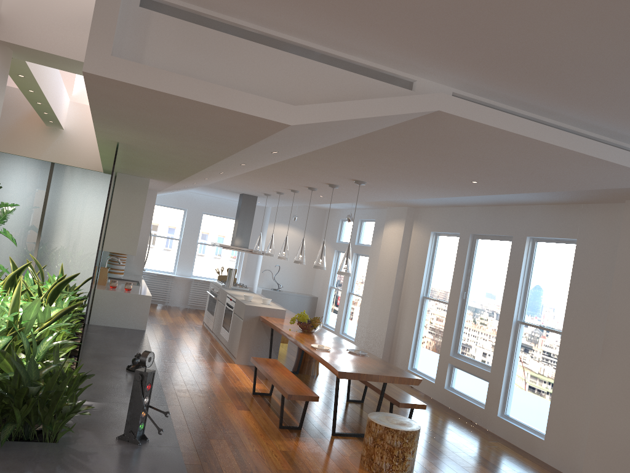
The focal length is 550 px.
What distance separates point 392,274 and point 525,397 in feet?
10.8

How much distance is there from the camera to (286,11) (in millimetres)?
2307

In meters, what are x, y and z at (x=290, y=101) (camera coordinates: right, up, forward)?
(-0.11, 0.64, 2.58)

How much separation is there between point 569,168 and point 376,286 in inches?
242

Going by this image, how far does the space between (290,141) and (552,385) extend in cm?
425

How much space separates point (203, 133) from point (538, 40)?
1750 mm

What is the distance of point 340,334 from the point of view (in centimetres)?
1074

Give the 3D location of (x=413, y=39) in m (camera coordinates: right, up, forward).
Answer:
(0.42, 0.85, 2.36)

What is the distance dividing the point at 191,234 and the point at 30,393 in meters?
9.06

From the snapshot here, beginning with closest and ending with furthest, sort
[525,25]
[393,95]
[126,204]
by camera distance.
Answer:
[525,25] < [393,95] < [126,204]

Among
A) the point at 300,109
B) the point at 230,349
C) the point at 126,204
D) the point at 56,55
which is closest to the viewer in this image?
the point at 300,109

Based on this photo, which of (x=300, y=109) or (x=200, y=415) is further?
(x=200, y=415)

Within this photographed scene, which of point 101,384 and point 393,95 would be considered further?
point 101,384

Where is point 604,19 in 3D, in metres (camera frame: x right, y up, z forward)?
(1.02, 0.76, 1.92)

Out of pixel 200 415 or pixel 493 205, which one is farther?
pixel 493 205

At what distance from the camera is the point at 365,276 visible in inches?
400

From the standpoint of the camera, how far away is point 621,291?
500cm

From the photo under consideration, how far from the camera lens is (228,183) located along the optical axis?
835cm

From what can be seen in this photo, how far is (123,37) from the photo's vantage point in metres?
2.31

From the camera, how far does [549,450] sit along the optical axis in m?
5.59

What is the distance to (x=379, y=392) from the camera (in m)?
5.87

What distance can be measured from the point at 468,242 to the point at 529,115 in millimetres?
4529

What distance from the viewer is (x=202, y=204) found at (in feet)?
39.8
